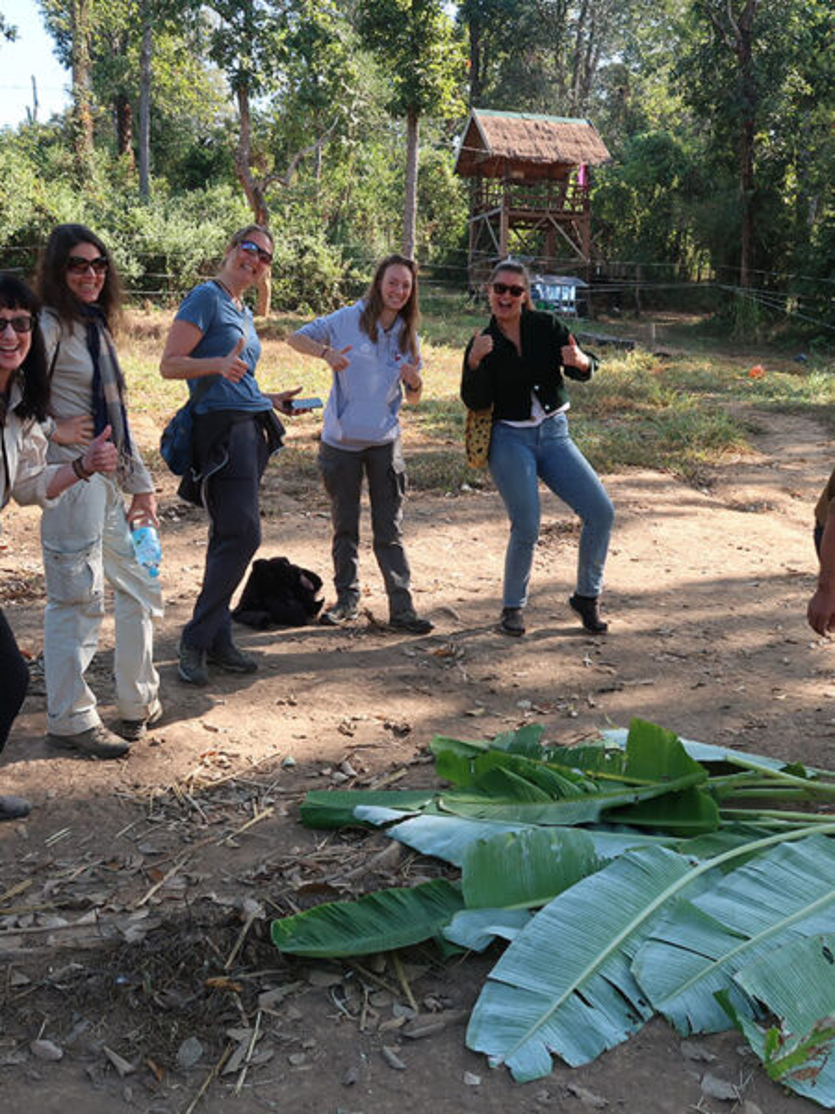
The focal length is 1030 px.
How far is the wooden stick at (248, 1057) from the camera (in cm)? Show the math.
Edge pixels: (262, 1010), (236, 1094)
Physical span ~ 20.9 cm
Span in the image = sqrt((262 - 236)**2 + (1094 - 1010)**2) = 88 px
Depth = focal length * physical span / span in the image = 1030 * 20.9 / 88 = 244.6 cm
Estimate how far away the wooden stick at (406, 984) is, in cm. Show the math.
Edge pixels: (393, 954), (416, 1014)
Physical span ~ 17.1 cm
Span in the image = sqrt((416 - 393)**2 + (1014 - 954)**2) = 64 px
Depth = focal length * physical span / span in the image = 1030 * 17.1 / 64 = 275.2 cm
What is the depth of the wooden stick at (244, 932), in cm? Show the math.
Edge pixels: (250, 902), (227, 973)
Physical span ~ 20.6 cm
Span in the image = sqrt((250 - 227)**2 + (973 - 902)**2) = 75 px
Depth = focal length * physical span / span in the image = 1030 * 20.6 / 75 = 282.9 cm
